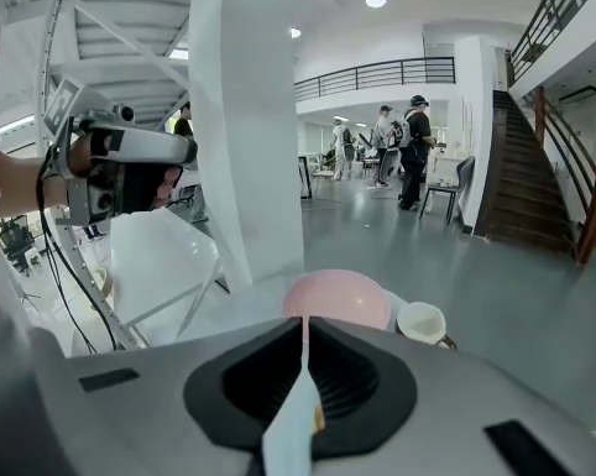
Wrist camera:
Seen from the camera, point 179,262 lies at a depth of 866 mm.
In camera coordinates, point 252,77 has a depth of 371 mm.
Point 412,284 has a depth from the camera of 1160 mm.
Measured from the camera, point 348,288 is 497 mm away.
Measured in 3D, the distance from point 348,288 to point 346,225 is 1671 mm.
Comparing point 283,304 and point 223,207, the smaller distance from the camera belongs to point 283,304.
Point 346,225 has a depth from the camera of 2090 mm.
